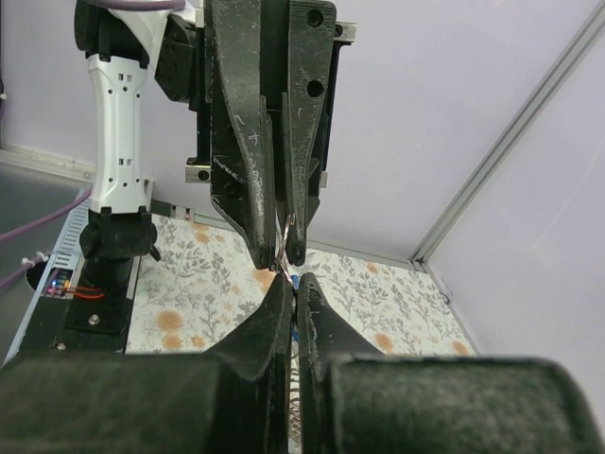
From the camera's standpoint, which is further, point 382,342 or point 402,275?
point 402,275

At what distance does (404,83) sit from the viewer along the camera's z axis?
836 mm

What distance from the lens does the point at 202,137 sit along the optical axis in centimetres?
22.1

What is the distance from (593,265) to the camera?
0.727m

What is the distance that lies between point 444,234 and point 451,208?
74mm

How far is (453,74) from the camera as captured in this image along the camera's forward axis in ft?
2.761

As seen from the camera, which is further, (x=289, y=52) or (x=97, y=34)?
(x=97, y=34)

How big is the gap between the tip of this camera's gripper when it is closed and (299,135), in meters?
0.065

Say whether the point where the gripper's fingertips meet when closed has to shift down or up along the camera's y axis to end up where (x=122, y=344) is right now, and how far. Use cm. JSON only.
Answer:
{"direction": "down", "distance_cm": 14.1}

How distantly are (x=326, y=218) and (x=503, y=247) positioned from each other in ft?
1.336

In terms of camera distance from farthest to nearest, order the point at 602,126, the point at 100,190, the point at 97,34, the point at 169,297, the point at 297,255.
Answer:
the point at 602,126 → the point at 169,297 → the point at 100,190 → the point at 97,34 → the point at 297,255

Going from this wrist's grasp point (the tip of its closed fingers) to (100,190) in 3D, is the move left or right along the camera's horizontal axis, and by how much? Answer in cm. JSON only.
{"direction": "left", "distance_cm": 25.2}

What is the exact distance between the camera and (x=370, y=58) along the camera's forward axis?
0.792 metres

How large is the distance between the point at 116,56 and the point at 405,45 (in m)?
0.535

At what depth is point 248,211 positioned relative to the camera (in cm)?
18.4

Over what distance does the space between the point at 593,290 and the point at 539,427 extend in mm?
853

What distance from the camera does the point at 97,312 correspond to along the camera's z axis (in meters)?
0.567

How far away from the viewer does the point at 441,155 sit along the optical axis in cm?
96.0

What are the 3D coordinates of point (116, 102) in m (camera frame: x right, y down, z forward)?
(-0.228, -0.152, 0.498)

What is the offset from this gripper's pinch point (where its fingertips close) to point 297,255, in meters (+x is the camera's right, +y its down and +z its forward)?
(0.000, -0.009, 0.011)

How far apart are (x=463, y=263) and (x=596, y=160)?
36.1cm

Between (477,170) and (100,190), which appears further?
(477,170)

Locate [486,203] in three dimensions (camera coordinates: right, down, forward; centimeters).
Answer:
(44.1, -5.5, 98.3)

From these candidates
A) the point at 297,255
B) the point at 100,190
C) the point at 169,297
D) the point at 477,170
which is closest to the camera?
the point at 297,255

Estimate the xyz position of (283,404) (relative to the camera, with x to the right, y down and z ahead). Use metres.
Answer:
(-0.003, 0.026, 0.060)

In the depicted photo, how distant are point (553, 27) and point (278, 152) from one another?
89.6 cm

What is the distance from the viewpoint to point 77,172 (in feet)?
2.610
